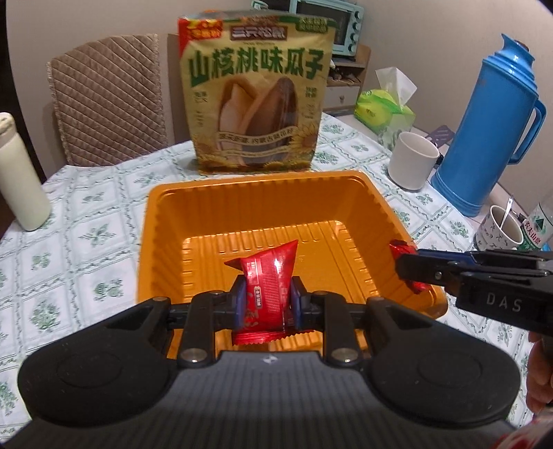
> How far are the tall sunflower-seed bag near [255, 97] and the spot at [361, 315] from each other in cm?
29.8 centimeters
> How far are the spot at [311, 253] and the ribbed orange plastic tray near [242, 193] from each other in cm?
11.1 centimeters
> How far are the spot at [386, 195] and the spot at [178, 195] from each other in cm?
33.2 centimeters
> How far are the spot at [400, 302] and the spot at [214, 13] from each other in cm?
39.1 centimeters
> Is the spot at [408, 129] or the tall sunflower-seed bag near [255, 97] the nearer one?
the tall sunflower-seed bag near [255, 97]
